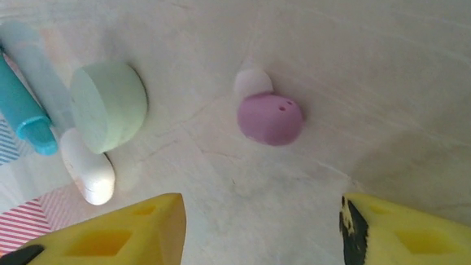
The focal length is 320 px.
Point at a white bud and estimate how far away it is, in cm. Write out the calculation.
Location: (88, 169)
Edges: (67, 130), (109, 200)
Span in the image = sqrt((109 - 67)**2 + (200 - 130)**2) = 82 px
Physical span ~ 6.2 cm
Distance = focal length * physical span / span in the image = 320 * 6.2 / 82 = 24.2 cm
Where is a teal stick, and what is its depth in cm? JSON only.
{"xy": [24, 115], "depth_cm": 32.2}
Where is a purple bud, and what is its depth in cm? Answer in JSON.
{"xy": [270, 118], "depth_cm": 9.6}
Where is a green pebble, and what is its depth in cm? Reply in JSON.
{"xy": [108, 106], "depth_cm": 15.0}
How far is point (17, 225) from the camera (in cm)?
62.0
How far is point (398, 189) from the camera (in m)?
0.085
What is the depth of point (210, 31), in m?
0.118
